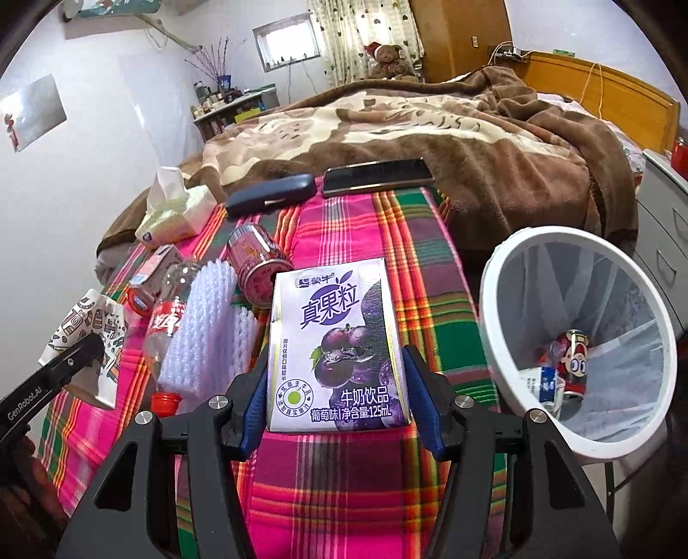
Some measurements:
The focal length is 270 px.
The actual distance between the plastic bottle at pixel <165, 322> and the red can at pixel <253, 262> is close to 86 millimeters.
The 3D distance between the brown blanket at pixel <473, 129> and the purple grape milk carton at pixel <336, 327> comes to 702 millimeters.
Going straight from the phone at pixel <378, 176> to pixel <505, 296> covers 231 millimeters.
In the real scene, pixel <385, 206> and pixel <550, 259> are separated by 207 millimeters, point to point.
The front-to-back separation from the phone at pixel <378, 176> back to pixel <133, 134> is 814 millimeters.
